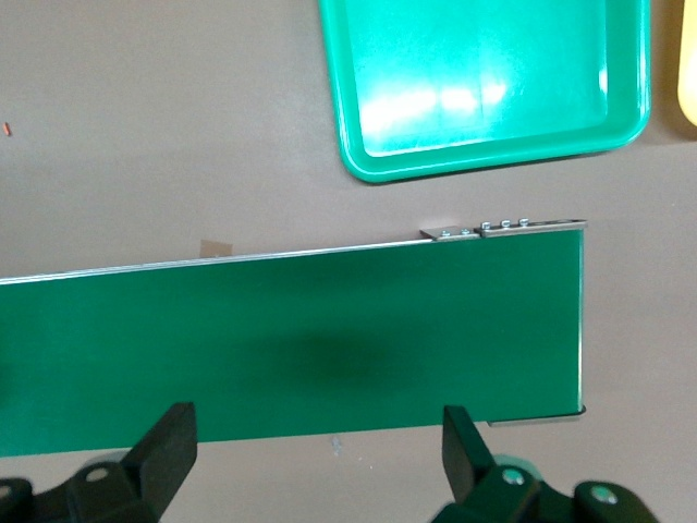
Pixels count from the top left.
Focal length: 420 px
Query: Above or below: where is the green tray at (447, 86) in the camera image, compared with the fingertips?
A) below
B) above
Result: B
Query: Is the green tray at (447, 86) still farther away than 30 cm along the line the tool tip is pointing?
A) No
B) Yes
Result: A
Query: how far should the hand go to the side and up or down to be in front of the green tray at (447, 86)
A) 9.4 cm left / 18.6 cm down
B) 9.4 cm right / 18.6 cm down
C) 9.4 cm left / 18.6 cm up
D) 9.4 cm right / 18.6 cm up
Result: D
